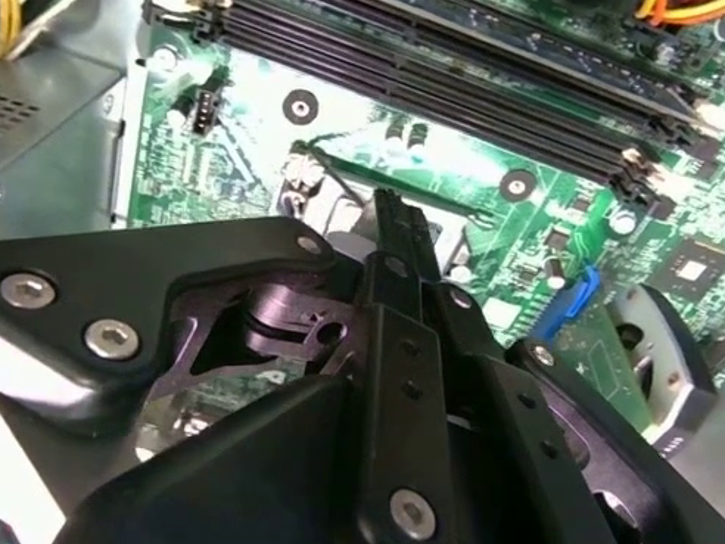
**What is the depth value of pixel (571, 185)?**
7.5 inches

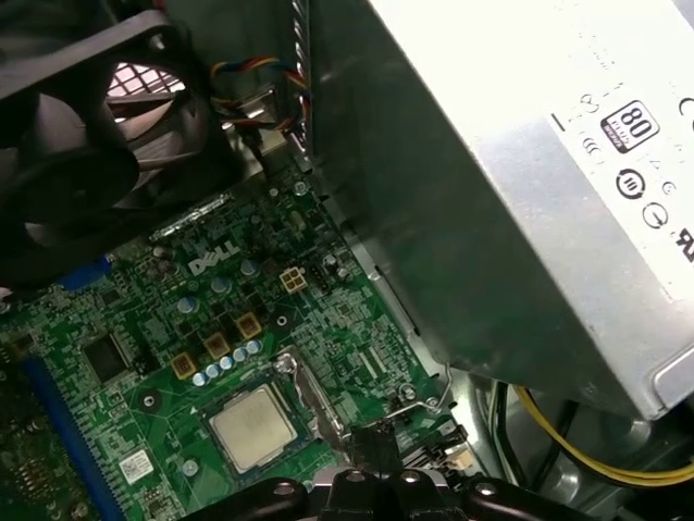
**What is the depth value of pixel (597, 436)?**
9.1 inches

